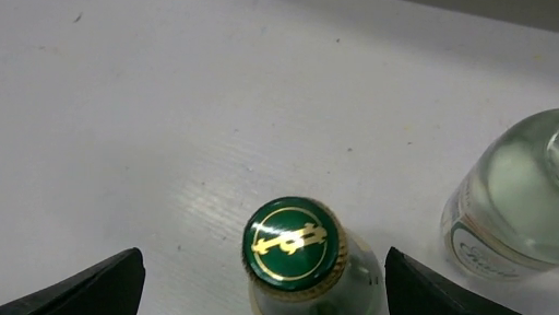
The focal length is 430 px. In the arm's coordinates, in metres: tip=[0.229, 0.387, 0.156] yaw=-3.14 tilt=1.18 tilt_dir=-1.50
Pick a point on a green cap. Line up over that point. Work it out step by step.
Green cap: at (294, 238)
Spot straight below the gripper: (262, 262)
Error right in the image ≈ 0.018 m
Error up in the image ≈ -0.002 m
Image right, in the arm's axes = (cos(yaw), sin(yaw)) = (cos(-3.14), sin(-3.14)) = (-1.000, -0.002)
Image up, in the arm's axes = (-sin(yaw), cos(yaw)) = (0.002, -1.000)
Move = error right × image right + error up × image up = 0.018 × (-1.000, -0.002) + (-0.002) × (0.002, -1.000) = (-0.018, 0.002) m
Goal = tip + move = (0.229, 0.387) + (-0.018, 0.002) = (0.211, 0.389) m
Length of the move = √((-0.018)² + 0.002²) = 0.018 m
Already lined up (within 0.02 m)? 0.018 < 0.02, so yes
